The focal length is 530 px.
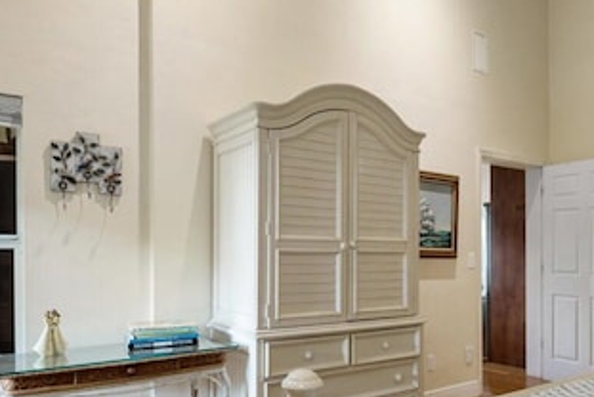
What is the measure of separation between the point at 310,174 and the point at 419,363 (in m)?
1.36

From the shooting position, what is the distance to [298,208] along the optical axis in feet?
9.44

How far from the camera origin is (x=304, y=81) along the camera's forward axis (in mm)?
3682

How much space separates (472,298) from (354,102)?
2204 mm

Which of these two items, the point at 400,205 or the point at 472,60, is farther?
the point at 472,60

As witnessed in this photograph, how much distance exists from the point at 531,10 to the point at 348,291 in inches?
144

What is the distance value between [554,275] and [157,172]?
142 inches

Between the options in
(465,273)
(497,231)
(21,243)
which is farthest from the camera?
(497,231)

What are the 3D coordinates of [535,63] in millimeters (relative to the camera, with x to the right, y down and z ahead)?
(2325, -1292, 4993)

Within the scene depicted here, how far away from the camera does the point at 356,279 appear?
302cm

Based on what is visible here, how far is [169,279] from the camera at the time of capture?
10.2 feet

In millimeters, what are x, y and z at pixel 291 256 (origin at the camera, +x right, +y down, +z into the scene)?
(-11, 317, 2835)

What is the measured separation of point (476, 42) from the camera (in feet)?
14.9

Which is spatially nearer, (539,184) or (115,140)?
(115,140)

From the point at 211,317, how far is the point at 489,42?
11.0 feet

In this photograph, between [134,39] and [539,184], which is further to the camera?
[539,184]

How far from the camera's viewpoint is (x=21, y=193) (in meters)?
2.85

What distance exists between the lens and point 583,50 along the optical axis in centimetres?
482

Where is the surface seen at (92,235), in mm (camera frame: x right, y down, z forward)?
(-1040, 212, 2980)

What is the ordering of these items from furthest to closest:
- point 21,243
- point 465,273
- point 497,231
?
point 497,231 > point 465,273 > point 21,243

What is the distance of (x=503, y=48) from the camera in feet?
15.5

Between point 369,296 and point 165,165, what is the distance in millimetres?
1378

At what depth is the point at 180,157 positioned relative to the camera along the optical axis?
321cm
